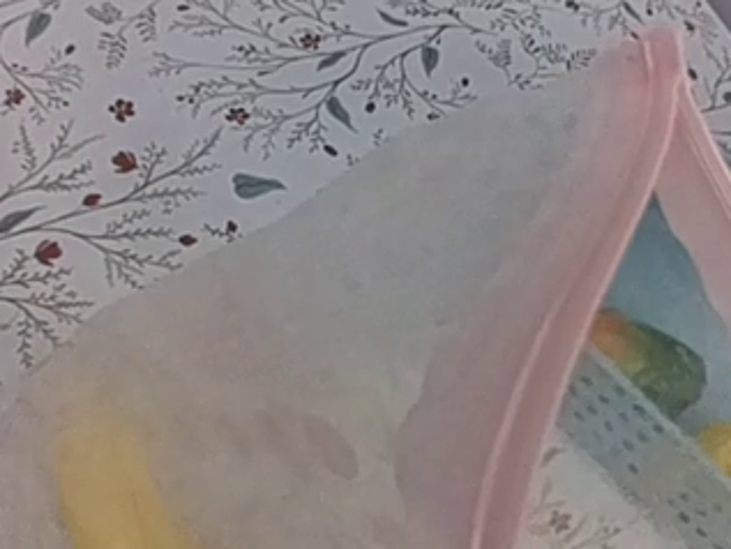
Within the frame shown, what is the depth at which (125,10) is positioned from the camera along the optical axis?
20.08 inches

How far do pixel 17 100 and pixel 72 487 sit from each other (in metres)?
0.25

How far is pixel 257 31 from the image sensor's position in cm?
53.3

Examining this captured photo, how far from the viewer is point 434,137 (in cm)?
51.7

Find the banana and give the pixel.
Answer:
(157, 547)

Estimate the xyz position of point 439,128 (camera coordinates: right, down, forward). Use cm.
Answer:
(4.9, -9.9, 52.3)

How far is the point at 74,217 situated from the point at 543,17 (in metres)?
0.42

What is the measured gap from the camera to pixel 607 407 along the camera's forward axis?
16.95 inches

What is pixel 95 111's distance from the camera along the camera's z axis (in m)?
0.47

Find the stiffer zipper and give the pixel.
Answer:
(559, 340)

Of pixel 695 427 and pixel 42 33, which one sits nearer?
pixel 695 427

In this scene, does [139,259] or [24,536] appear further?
[139,259]

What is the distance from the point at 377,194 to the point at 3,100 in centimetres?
24.3

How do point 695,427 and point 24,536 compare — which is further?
point 695,427

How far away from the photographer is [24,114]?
451 mm

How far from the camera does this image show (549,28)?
62.8 centimetres

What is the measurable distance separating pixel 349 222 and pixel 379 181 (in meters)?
0.04

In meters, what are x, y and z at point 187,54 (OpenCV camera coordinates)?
(-0.122, -0.146, 0.508)

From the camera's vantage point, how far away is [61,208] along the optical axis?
1.407ft
